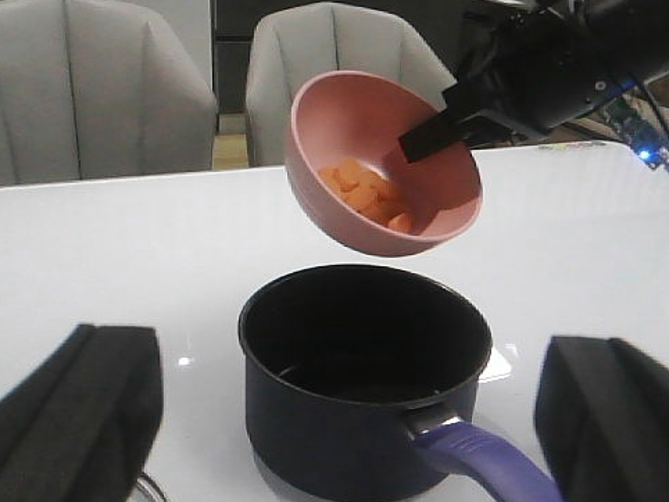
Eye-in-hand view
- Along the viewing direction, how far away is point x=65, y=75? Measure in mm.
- 1288 mm
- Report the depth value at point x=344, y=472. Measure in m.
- 0.415 m
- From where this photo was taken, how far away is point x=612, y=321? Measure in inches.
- 25.6 in
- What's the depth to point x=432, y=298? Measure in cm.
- 50.3 cm
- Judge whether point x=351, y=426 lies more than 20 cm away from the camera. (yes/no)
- Yes
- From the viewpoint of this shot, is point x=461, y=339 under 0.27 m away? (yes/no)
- No
